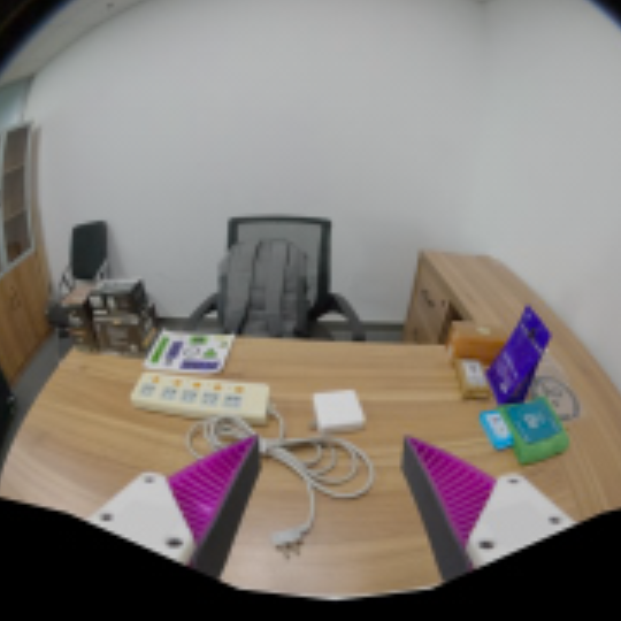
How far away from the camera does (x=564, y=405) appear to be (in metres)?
0.49

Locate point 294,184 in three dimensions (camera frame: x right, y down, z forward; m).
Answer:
(-0.092, -0.678, 1.528)

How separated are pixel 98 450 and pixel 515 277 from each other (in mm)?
1588

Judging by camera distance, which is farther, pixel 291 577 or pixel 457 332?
pixel 457 332

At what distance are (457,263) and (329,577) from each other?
1.26 metres

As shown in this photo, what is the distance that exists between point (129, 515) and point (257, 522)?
1.146 ft

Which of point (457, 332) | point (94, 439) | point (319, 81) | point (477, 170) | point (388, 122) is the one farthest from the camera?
point (477, 170)

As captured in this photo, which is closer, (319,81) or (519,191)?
(519,191)

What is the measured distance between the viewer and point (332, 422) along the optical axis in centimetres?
46.7

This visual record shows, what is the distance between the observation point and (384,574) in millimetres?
263

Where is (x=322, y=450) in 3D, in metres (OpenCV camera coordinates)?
(0.016, 0.223, 0.447)

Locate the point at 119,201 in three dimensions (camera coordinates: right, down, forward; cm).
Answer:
(-120.5, -68.7, 150.1)

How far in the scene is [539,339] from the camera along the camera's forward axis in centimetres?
44.7

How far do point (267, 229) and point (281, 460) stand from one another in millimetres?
921

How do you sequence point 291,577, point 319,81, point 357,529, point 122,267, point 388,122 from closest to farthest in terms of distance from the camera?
point 291,577 → point 357,529 → point 319,81 → point 388,122 → point 122,267

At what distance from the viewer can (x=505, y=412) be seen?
1.540 ft

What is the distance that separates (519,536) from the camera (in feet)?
0.17

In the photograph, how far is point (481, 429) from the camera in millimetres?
468

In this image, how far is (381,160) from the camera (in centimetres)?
145.2

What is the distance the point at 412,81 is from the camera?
3.885 feet

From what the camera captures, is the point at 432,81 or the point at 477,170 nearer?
the point at 432,81

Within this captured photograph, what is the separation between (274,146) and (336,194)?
1.420 feet

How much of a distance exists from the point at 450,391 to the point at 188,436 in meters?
0.51
